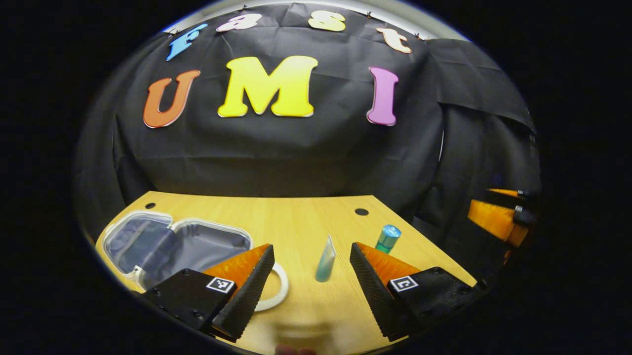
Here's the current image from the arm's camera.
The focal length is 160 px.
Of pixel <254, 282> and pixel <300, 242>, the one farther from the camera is pixel <300, 242>.
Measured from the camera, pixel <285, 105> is 454 millimeters away.
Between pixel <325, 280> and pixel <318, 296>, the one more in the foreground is pixel <318, 296>.
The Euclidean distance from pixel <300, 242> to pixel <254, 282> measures 308 millimeters.
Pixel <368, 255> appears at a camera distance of 114 millimeters.
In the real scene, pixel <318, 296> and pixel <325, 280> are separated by 43 millimeters, point to point.
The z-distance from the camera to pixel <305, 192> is 600 millimeters.
